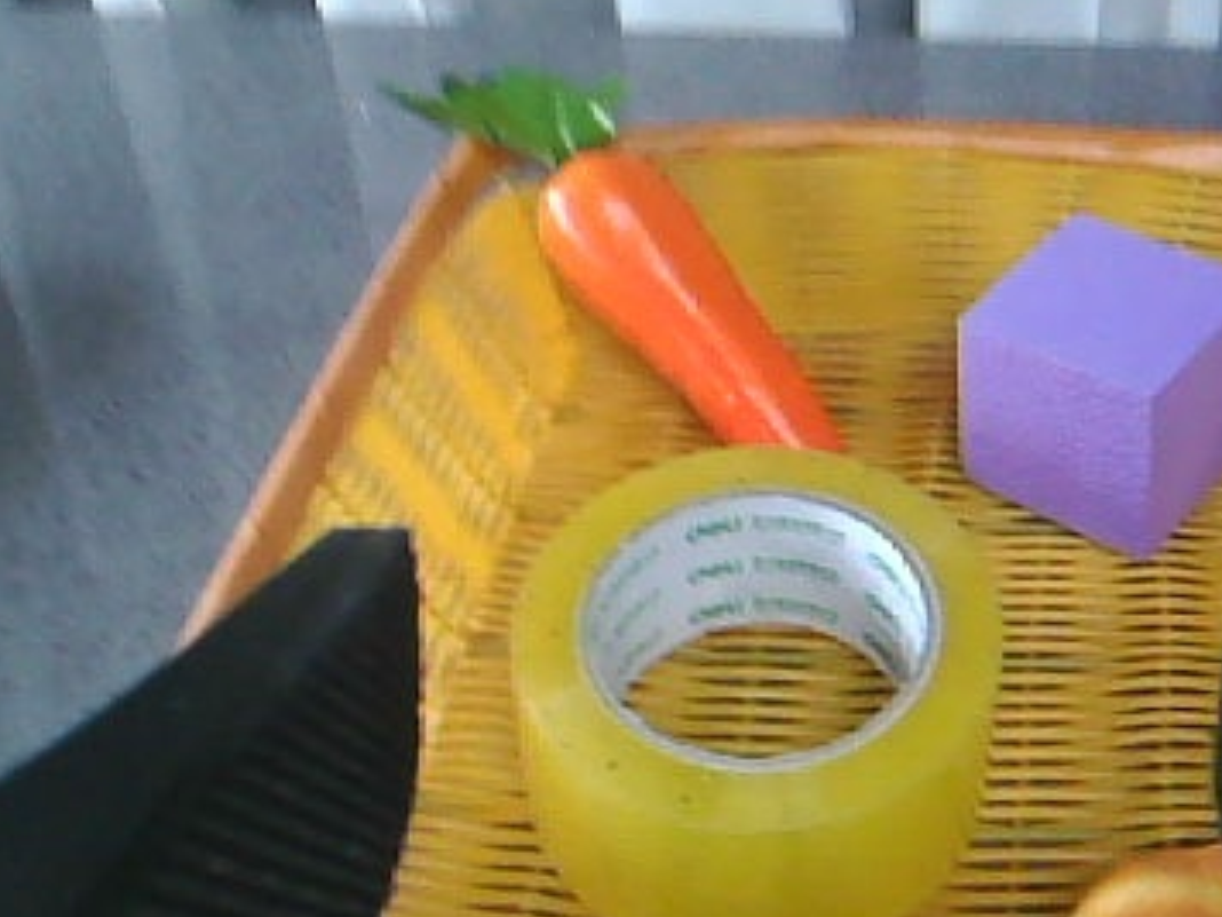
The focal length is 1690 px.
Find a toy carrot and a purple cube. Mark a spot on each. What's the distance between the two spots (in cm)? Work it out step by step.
Toy carrot: pixel (636, 252), depth ~ 48.9 cm
Purple cube: pixel (1107, 355), depth ~ 43.7 cm
Offset in the image plane ~ 13.0 cm
Depth offset = 48.9 - 43.7 = 5.2 cm
Total distance = sqrt(offset in the image plane**2 + depth offset**2) = sqrt(13.0**2 + 5.2**2) = 14.0 cm
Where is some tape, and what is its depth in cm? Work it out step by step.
Position in the image: (750, 860)
Opposite edges: (520, 705), (993, 705)
Size in the image = 993 - 520 = 473 px
True size ~ 10.2 cm
Depth = focal length * true size / size in the image = 1690 * 10.2 / 473 = 36.4 cm
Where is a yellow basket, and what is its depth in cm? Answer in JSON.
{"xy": [475, 406], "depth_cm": 45.0}
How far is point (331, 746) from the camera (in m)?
0.095
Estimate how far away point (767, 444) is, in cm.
43.2
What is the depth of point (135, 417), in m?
0.534
